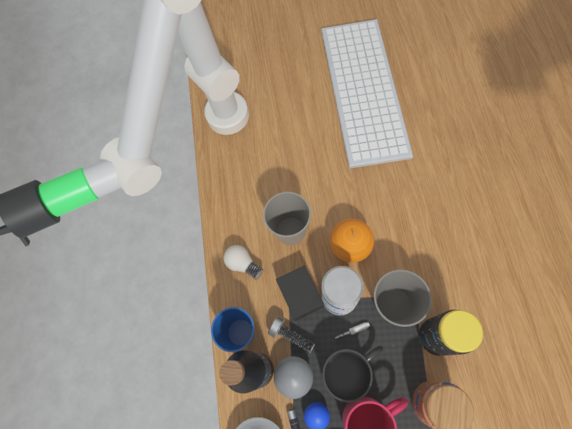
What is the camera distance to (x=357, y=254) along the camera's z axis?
0.75 meters

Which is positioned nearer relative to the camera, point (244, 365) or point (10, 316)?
point (244, 365)

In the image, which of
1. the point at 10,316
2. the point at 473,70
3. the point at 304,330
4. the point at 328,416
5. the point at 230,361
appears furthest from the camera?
the point at 10,316

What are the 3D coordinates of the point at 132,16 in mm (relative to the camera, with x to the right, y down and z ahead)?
(-768, -993, 2123)

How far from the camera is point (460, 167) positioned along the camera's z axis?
85.3 centimetres

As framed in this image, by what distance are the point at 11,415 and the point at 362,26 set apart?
1.74m

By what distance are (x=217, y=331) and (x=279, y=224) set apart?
0.775ft

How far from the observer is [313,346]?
0.73 m

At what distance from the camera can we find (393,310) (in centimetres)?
76.6

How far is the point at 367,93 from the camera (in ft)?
2.98

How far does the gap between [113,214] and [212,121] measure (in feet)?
3.47

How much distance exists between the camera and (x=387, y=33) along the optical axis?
977 mm

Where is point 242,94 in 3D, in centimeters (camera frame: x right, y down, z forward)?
(-9.9, -26.9, 95.3)

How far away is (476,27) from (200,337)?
1.31 metres

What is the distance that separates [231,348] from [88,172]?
37.4 cm

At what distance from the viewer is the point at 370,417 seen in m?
0.71

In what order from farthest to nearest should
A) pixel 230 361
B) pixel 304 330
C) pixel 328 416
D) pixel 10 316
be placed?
pixel 10 316 > pixel 304 330 > pixel 328 416 > pixel 230 361

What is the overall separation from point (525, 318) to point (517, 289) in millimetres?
52

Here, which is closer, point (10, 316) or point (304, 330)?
point (304, 330)

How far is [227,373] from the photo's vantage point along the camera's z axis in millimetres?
539

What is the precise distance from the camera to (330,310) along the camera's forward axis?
74.9 cm

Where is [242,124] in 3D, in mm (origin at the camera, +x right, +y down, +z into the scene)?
(-94, -193, 905)

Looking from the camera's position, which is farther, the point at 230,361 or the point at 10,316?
the point at 10,316
